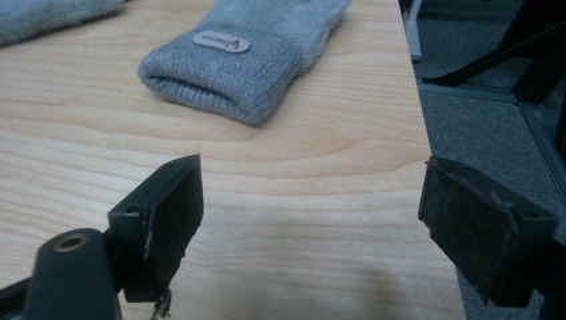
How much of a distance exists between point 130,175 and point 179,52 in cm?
7.7

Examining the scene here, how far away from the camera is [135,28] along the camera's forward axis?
0.257m

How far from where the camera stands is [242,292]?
0.365 feet

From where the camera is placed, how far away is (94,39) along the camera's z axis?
246mm

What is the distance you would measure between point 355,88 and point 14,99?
0.751ft

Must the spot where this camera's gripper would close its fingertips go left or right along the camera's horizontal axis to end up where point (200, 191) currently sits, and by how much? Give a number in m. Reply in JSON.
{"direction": "left", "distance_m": 0.035}

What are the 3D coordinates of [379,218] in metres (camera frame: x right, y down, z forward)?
(0.045, 0.026, 0.132)

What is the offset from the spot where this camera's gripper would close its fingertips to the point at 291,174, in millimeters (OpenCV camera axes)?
(-4, -1, 37)

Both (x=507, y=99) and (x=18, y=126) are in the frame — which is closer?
(x=18, y=126)

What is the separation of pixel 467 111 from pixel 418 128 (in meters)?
1.151

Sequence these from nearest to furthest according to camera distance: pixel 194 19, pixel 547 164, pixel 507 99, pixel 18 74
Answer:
pixel 18 74 < pixel 194 19 < pixel 547 164 < pixel 507 99

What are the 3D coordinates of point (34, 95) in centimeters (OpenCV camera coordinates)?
(-16.8, -4.4, 19.5)

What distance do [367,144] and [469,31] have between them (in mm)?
1783

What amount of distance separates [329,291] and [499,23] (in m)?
2.055

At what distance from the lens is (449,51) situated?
4.520ft

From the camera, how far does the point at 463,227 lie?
0.076 m

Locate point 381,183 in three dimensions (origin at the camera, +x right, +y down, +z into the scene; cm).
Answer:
(5.0, 1.1, 14.4)

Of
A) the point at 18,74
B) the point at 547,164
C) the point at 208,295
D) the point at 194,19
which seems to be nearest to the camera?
the point at 208,295

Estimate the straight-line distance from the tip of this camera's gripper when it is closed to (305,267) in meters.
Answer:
0.036

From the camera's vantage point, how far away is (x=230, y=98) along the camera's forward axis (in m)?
0.166

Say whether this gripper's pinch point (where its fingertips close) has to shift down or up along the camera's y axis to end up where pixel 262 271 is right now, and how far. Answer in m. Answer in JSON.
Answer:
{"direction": "down", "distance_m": 0.037}

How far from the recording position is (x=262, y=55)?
0.572ft

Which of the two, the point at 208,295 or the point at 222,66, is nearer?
the point at 208,295

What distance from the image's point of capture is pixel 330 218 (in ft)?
0.433

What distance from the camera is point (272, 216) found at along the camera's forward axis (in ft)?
0.436

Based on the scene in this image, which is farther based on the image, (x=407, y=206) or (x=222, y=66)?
(x=222, y=66)

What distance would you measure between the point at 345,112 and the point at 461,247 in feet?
0.378
